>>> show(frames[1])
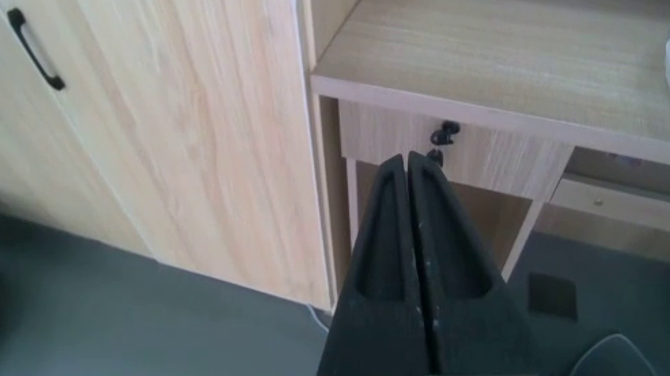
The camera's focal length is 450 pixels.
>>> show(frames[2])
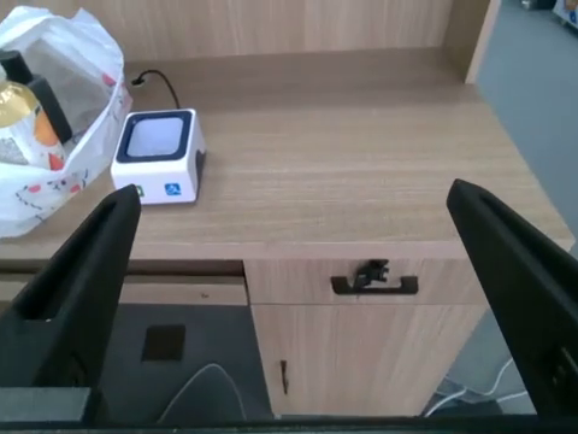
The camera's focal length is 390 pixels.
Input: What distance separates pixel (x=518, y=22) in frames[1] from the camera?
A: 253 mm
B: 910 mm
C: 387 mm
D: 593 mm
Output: D
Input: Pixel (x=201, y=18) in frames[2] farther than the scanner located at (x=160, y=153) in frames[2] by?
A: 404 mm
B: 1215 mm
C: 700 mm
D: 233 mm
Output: D
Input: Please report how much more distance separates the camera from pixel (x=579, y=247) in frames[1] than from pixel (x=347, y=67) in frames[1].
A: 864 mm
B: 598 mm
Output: B
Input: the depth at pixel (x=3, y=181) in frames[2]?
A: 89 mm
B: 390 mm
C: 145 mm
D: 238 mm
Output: B
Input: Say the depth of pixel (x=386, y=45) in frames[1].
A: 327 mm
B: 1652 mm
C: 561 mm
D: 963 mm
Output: C
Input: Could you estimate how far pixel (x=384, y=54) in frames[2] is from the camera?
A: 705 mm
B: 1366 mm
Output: A
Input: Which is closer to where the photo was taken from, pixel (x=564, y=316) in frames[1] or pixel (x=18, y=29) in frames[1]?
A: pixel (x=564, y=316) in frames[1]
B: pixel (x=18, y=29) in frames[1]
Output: B
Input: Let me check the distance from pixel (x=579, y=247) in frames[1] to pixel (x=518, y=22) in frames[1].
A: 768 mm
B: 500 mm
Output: A
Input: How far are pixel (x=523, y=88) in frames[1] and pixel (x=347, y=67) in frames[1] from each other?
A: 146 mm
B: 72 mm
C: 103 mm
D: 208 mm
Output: D
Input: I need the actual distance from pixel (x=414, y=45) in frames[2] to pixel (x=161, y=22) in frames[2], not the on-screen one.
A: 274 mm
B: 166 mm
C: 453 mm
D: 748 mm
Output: C
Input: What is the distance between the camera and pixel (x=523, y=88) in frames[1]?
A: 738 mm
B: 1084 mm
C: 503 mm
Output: C
